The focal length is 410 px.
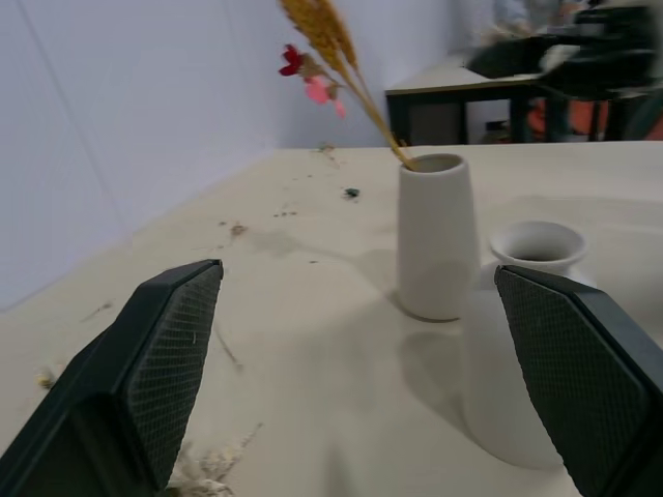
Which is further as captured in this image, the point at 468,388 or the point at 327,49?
the point at 327,49

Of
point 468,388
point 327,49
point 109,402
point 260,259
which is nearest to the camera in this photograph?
point 109,402

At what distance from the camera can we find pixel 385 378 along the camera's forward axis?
0.314 metres

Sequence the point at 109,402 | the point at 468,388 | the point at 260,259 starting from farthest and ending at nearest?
the point at 260,259, the point at 468,388, the point at 109,402

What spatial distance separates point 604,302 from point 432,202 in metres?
0.240

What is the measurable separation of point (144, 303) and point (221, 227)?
60.0 centimetres

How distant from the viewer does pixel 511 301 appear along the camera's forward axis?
9.9cm

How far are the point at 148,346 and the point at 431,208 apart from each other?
271mm

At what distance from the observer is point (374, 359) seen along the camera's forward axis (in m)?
0.335

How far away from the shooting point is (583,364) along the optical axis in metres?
0.069

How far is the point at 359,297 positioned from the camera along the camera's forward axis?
41.2cm

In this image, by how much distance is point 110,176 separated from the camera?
62.2 centimetres

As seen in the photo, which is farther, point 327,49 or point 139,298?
point 327,49

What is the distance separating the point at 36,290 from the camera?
557 mm

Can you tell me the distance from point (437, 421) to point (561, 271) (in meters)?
0.136

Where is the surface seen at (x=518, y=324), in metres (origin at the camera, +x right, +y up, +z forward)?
(0.043, -0.017, 0.094)

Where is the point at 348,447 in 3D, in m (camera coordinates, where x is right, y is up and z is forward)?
(0.011, -0.130, 0.268)

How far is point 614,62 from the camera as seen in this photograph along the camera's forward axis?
0.234 m

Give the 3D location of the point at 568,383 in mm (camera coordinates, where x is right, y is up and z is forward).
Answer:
(43, -24, 74)

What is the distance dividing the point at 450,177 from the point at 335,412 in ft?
0.627

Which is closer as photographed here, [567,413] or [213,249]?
[567,413]

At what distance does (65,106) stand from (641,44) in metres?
0.646

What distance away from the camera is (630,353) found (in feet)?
0.201
